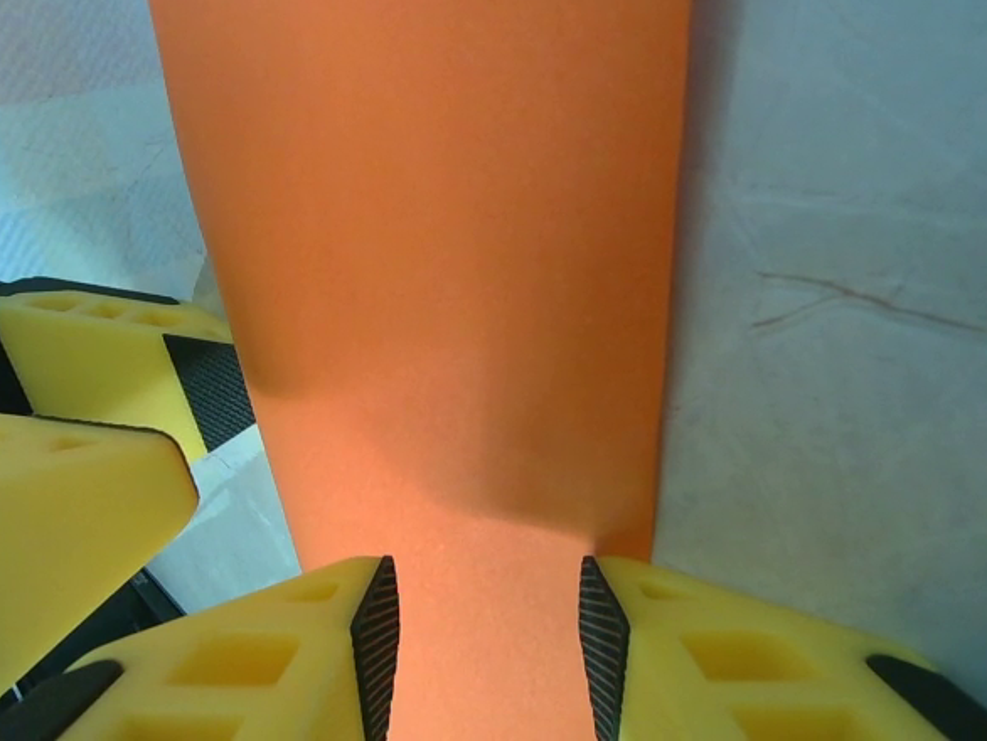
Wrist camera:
(1) Say whether the orange sheet seen at 428,122 is less than 15 centimetres from the pincer tips.
[A] Yes
[B] No
Solution: [A]
